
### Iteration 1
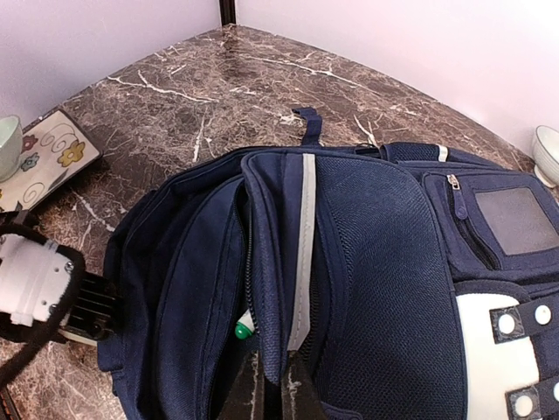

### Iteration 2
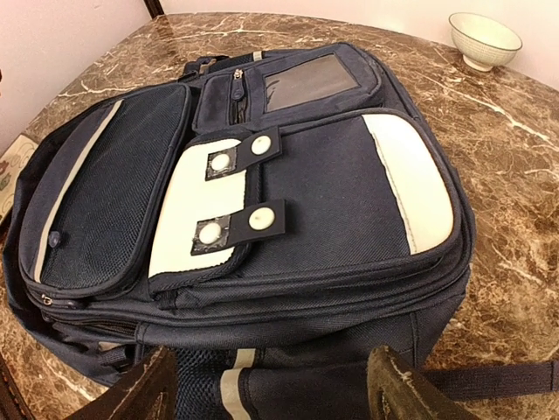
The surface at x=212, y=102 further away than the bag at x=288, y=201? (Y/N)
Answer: Y.
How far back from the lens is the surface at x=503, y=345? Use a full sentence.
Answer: From the viewpoint of this photo, the surface at x=503, y=345 is 16.3 cm away.
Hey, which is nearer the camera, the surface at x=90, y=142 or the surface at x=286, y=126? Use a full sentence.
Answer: Between the surface at x=90, y=142 and the surface at x=286, y=126, the one closer to the camera is the surface at x=286, y=126.
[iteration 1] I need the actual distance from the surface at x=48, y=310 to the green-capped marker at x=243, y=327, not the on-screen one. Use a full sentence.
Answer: The distance separating the surface at x=48, y=310 and the green-capped marker at x=243, y=327 is roughly 11.0 cm.
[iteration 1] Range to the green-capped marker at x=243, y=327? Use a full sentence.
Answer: The green-capped marker at x=243, y=327 lies at roughly 16.7 cm from the camera.
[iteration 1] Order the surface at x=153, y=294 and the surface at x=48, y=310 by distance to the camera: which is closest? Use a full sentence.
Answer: Weighing the surface at x=153, y=294 against the surface at x=48, y=310 for camera distance, the nearer is the surface at x=48, y=310.
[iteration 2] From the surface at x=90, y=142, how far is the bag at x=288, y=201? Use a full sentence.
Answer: Measured point to point, the surface at x=90, y=142 and the bag at x=288, y=201 are 22.0 cm apart.
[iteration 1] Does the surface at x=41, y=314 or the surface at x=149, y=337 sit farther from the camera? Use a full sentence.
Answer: When the surface at x=41, y=314 and the surface at x=149, y=337 are compared by camera distance, the farther is the surface at x=149, y=337.
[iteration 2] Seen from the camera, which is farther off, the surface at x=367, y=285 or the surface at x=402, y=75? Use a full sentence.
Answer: In terms of distance to the camera, between the surface at x=367, y=285 and the surface at x=402, y=75 the larger belongs to the surface at x=402, y=75.
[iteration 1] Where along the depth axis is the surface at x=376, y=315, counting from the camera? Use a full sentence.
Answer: Along the camera's viewing axis, the surface at x=376, y=315 is 16.0 cm out.
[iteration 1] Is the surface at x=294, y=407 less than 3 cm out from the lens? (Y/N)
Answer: N.
